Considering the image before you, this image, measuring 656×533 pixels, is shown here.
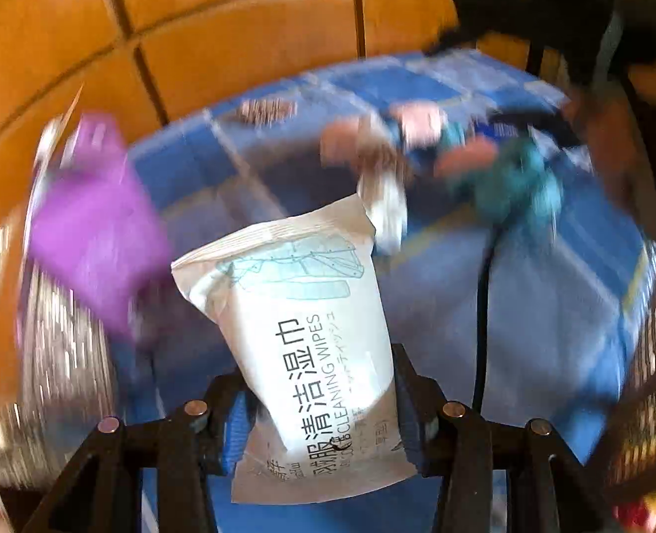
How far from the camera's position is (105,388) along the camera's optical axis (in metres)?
0.13

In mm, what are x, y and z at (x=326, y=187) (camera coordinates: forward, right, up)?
(258, -1, 68)

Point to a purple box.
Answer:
[98, 231]

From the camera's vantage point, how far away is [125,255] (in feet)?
0.40

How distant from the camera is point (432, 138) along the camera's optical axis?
259mm

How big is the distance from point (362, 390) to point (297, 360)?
2.4cm

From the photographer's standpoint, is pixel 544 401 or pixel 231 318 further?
pixel 544 401

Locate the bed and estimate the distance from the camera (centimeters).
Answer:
[550,300], 17.4 centimeters

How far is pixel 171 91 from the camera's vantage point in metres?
0.36

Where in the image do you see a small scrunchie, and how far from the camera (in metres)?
[269, 110], 0.340 metres

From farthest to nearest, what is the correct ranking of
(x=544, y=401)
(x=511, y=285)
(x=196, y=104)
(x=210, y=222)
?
(x=196, y=104) > (x=210, y=222) > (x=511, y=285) > (x=544, y=401)

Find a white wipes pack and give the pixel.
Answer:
(304, 335)

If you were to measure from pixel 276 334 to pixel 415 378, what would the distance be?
0.158 feet

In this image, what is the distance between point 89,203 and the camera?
95mm

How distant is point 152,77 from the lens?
1.066 ft

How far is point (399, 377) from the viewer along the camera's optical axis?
0.320ft

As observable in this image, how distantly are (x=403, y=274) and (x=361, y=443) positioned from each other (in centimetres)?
12.6

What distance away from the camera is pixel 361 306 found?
10.3cm

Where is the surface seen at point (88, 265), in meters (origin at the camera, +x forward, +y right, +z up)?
(0.108, -0.110, 0.001)

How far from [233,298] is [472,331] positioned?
14.4 cm

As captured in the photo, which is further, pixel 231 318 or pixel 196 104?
pixel 196 104
